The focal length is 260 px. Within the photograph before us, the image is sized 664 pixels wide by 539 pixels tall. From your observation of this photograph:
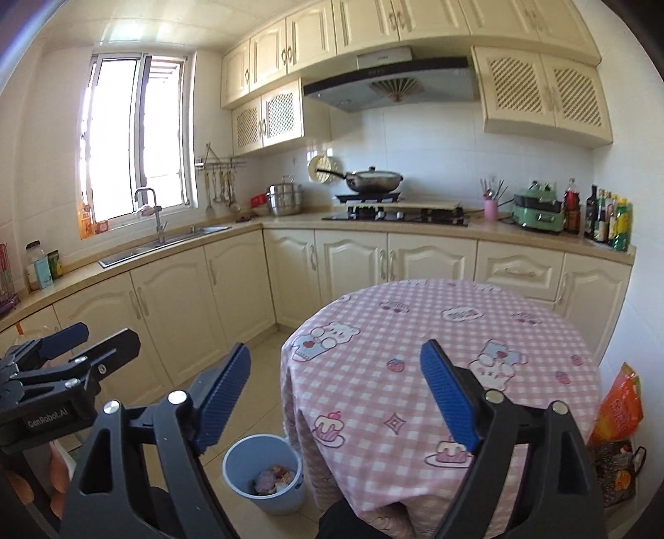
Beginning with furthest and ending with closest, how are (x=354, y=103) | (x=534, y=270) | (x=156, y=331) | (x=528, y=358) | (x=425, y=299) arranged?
(x=354, y=103), (x=156, y=331), (x=534, y=270), (x=425, y=299), (x=528, y=358)

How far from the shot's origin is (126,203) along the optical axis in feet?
4.10

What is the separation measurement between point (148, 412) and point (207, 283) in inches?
52.26

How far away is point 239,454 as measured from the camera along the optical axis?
2.103 ft

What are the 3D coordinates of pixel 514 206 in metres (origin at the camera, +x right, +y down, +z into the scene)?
(0.917, -0.362, 1.030)

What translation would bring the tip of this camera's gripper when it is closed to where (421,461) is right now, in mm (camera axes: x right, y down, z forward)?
(86, 150, 69)

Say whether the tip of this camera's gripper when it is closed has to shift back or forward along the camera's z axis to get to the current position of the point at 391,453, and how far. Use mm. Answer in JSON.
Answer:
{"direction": "forward", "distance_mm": 86}

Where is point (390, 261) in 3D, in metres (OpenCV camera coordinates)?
(0.258, -0.076, 1.166)

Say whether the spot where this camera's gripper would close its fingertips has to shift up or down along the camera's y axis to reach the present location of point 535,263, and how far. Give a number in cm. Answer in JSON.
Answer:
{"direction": "up", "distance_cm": 9.3}

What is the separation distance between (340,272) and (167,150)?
1632 mm

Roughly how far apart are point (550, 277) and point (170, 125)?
8.388 ft

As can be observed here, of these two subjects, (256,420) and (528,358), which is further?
(256,420)

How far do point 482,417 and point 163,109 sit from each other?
2.31 metres

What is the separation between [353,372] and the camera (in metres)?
0.35

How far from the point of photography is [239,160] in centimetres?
189.0

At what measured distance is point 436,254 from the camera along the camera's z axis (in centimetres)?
103.7

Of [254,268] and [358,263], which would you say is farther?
[254,268]

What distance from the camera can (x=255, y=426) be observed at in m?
1.00

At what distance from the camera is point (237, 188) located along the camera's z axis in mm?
1934

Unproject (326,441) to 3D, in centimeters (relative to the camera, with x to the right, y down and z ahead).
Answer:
(-0.9, 18.5, 24.6)

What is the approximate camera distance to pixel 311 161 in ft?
5.94

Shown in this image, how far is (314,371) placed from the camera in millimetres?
361

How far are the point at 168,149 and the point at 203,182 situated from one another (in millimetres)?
431

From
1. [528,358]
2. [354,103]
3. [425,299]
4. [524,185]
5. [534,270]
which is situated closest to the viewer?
[528,358]

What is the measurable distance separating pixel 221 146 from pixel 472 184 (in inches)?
73.14

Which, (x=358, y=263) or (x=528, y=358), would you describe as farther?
(x=358, y=263)

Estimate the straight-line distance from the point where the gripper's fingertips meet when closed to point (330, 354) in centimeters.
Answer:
28.3
